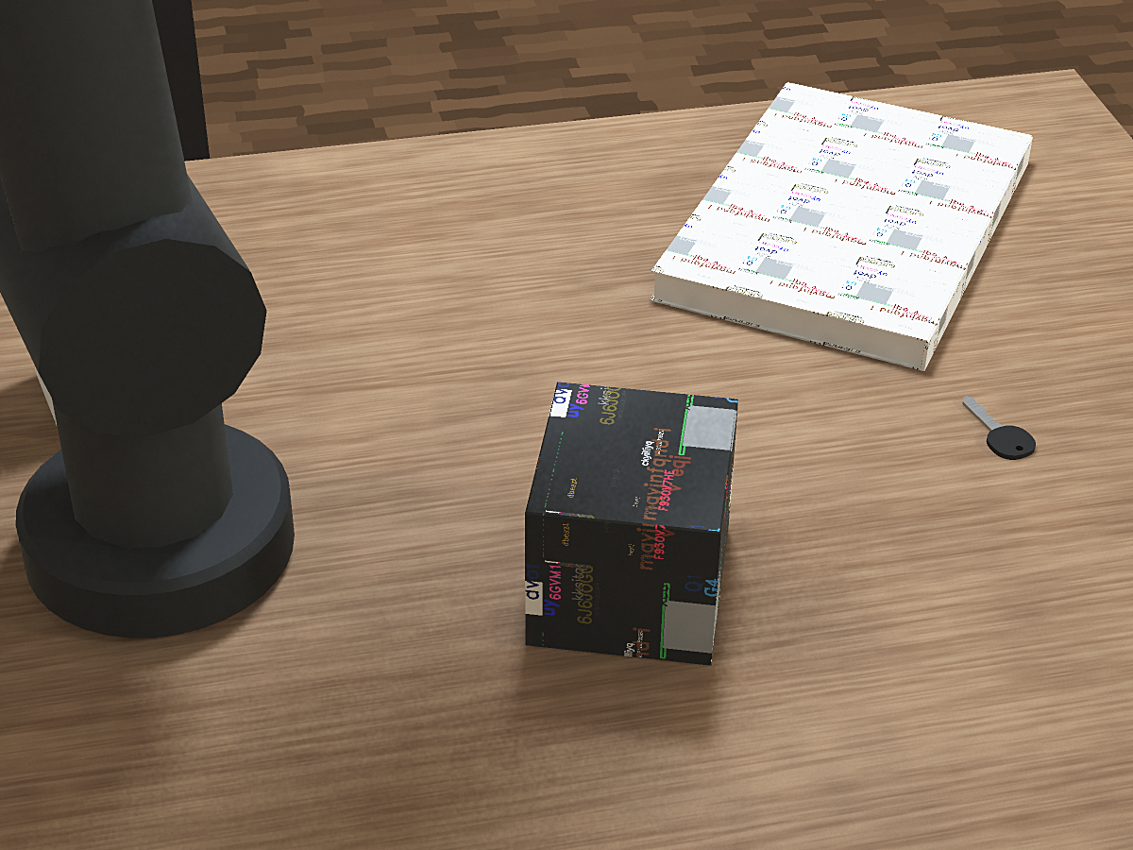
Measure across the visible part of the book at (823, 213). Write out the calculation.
Physical size: about 16.3 cm
Opposite edges: (712, 185), (982, 254)
Size in pixels = sqrt((982 - 712)^2 + (254 - 185)^2) = 279 px
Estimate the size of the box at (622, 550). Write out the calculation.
Physical size: about 12.2 cm
Opposite edges: (612, 653), (640, 390)
Size in pixels = sqrt((640 - 612)^2 + (653 - 390)^2) = 264 px
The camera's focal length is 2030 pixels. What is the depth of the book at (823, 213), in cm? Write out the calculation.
Depth = focal length * physical size / size in pixels = 2030 * 16.3 / 279 = 118.6 cm
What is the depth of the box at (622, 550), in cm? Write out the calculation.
Depth = focal length * physical size / size in pixels = 2030 * 12.2 / 264 = 93.8 cm
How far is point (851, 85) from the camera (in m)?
3.054
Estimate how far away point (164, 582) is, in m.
0.913
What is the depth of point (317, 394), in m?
1.076
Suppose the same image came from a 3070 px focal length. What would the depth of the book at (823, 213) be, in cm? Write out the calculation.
Depth = focal length * physical size / size in pixels = 3070 * 16.3 / 279 = 179.4 cm
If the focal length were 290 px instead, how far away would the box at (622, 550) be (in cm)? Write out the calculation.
Depth = focal length * physical size / size in pixels = 290 * 12.2 / 264 = 13.4 cm
